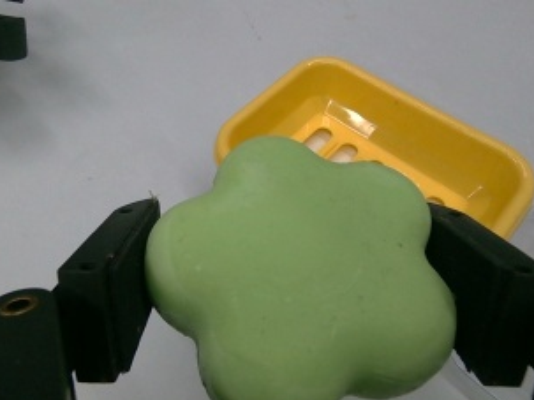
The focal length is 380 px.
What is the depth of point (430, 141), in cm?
19.0
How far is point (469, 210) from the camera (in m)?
0.185
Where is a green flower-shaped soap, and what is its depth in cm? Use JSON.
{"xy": [295, 281], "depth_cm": 6.9}
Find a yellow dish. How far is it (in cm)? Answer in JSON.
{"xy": [328, 106], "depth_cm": 21.9}
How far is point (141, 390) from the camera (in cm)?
16.4
